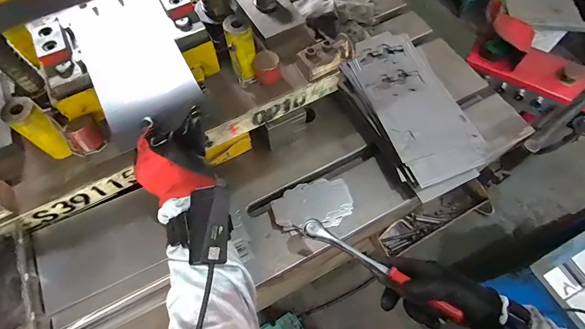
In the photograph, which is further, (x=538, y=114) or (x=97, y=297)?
(x=538, y=114)

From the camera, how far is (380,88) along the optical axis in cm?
63.3

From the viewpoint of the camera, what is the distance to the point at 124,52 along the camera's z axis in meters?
0.474

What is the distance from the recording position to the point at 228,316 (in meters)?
0.318

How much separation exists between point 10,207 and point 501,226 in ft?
6.117

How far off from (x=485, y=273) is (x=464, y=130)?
1.285 metres

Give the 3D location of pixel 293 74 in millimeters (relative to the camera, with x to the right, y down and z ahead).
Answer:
(2, -148, 556)

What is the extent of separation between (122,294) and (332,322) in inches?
40.70

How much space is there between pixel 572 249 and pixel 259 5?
969 mm

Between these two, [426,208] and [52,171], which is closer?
[52,171]

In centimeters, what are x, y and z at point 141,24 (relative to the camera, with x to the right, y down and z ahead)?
(-22.0, -20.5, 49.5)

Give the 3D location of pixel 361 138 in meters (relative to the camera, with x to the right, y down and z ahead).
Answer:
(0.132, -0.050, 0.652)

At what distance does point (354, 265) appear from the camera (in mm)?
1396

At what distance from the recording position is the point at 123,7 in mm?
509

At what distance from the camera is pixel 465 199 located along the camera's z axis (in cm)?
87.6

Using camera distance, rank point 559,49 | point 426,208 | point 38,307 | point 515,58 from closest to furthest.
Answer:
point 38,307
point 426,208
point 515,58
point 559,49

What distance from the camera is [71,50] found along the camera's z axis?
1.547 feet

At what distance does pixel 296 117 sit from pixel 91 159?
0.327m

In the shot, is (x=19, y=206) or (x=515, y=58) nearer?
(x=19, y=206)

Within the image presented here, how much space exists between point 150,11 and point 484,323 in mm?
607

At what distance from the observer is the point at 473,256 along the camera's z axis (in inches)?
63.04

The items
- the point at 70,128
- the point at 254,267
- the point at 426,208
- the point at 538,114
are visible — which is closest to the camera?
the point at 70,128

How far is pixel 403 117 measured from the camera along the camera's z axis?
1.964ft
